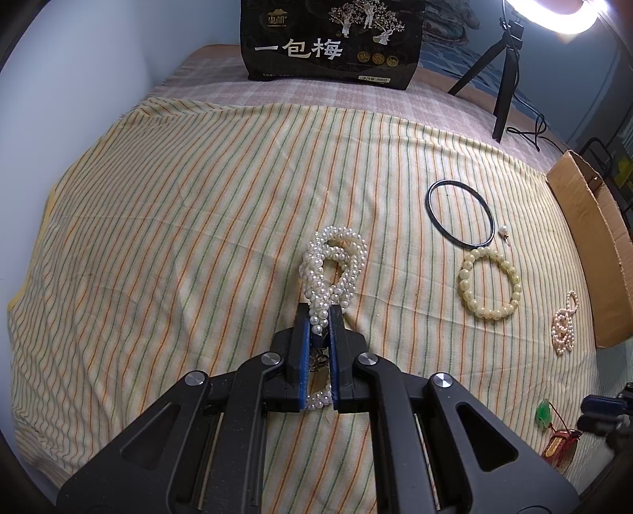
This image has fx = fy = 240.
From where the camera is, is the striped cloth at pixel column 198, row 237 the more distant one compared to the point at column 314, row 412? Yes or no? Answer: Yes.
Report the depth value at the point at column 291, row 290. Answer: 137 mm.
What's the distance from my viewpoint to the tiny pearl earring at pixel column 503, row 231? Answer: 166 mm.
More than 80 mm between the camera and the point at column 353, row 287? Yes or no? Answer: Yes.
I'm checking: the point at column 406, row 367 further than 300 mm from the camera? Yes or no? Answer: No.
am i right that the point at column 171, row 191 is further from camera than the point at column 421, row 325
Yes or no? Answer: Yes.
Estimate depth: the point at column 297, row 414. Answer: 106 mm.
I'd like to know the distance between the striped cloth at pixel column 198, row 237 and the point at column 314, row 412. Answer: 127 mm.
